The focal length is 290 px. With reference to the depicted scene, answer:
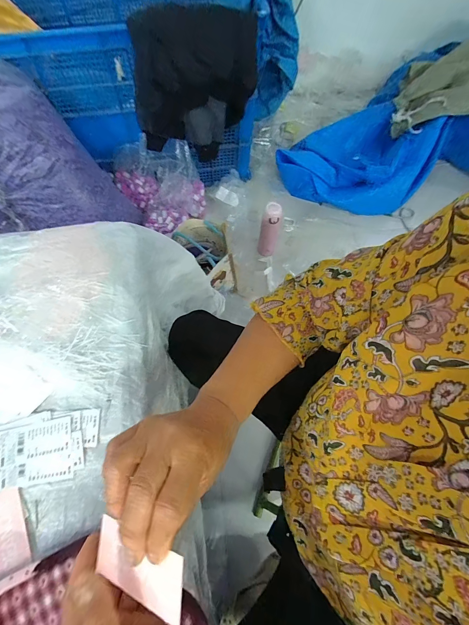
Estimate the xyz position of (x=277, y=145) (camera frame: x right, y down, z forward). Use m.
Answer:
(0.182, -0.726, 1.292)

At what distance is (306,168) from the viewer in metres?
1.176

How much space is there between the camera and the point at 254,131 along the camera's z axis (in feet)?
4.022

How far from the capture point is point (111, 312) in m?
0.427

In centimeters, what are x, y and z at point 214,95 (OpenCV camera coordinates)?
(-6.3, -64.7, 87.4)

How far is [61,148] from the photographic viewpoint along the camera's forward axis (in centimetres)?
79.0

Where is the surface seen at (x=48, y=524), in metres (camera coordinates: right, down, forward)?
(-0.216, 0.245, 0.325)

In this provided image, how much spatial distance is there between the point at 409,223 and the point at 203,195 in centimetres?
82.2

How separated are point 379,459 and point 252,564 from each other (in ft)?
2.306

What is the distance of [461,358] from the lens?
0.191 m

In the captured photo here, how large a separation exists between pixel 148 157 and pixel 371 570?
1.150 metres

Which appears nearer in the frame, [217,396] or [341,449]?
[341,449]

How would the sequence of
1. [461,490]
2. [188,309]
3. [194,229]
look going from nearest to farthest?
[461,490]
[188,309]
[194,229]

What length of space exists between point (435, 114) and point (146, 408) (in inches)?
55.86

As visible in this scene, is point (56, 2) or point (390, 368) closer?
point (390, 368)

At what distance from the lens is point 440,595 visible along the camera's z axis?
0.597 ft

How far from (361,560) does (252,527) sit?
2.104 ft

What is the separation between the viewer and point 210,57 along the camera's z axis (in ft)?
2.501

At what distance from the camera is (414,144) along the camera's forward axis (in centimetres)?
110.5

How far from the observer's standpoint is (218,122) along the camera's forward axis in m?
0.968

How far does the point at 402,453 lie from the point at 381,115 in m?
1.407

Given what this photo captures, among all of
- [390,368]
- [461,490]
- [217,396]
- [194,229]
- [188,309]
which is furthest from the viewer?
[194,229]

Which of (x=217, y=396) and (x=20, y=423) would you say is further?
(x=20, y=423)
